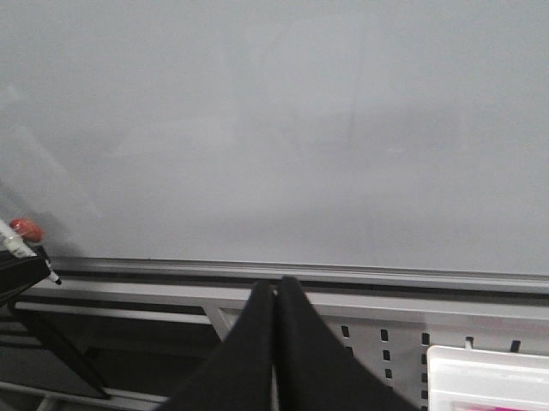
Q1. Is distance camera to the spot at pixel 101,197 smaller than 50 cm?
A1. Yes

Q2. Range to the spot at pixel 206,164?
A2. Looks like 31 cm.

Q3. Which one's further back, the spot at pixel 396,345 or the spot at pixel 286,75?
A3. The spot at pixel 396,345 lies farther out.

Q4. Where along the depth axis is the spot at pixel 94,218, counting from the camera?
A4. Estimated at 39 cm.

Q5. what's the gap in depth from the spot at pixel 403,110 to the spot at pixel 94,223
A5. Looks like 14 cm.

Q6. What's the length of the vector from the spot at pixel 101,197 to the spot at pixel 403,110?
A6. About 26 cm.

